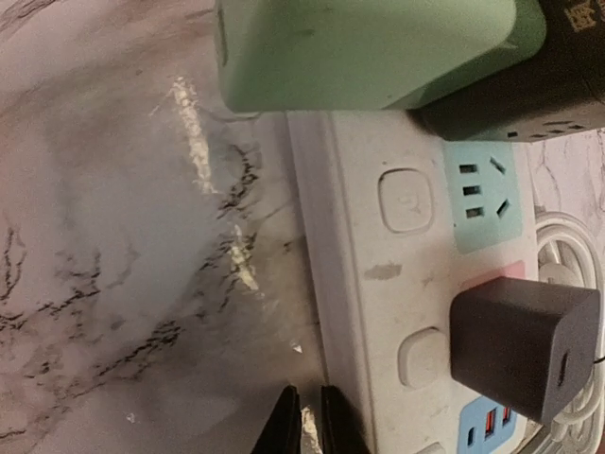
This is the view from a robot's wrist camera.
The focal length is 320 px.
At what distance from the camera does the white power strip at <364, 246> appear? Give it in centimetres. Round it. 7
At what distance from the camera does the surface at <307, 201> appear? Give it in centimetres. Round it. 9
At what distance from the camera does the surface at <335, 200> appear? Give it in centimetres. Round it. 7
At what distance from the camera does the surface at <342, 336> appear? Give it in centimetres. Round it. 8
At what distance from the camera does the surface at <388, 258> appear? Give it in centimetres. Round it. 7
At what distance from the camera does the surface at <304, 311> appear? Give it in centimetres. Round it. 10
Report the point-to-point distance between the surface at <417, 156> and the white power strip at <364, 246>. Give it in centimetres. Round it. 3
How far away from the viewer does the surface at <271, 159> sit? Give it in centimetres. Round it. 9
